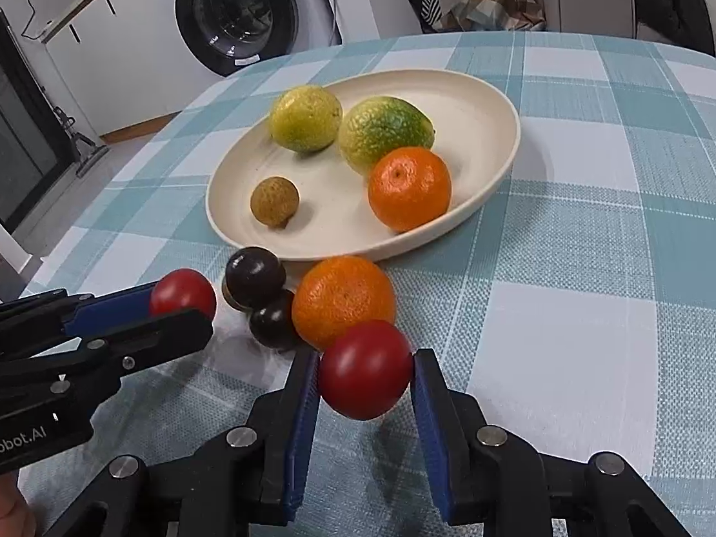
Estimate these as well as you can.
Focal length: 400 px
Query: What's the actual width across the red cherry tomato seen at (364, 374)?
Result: 2.6cm
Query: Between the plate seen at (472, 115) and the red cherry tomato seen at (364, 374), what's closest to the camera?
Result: The red cherry tomato
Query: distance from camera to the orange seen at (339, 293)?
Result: 14.5cm
